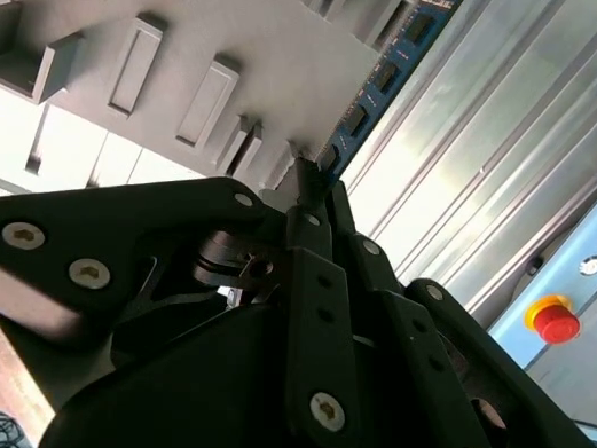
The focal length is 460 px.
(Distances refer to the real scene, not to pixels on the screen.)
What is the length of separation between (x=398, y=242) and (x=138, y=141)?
0.203 meters

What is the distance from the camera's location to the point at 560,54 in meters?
0.287

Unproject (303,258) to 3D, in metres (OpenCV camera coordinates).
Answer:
(0.001, 0.008, 0.101)

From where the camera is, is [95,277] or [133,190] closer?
[95,277]

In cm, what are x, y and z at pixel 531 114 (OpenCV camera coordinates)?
(15.5, -7.3, 30.7)

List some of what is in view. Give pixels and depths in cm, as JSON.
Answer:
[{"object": "red stop button", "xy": [556, 321], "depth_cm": 33.6}, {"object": "ram", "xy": [391, 67], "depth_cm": 14.7}]

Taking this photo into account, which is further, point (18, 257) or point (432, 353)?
point (432, 353)

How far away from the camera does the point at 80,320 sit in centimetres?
6.9

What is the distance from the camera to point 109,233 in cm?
8.5

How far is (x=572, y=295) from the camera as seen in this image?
1.137 feet

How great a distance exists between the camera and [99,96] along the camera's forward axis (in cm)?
26.8

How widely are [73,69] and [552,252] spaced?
34.8 cm

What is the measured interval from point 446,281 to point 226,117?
0.732ft

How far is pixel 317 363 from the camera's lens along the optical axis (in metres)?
0.076

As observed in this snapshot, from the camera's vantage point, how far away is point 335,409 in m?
0.070

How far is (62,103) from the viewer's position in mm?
270

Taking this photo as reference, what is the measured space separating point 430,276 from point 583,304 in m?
0.115

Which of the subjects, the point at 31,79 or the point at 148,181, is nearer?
the point at 31,79
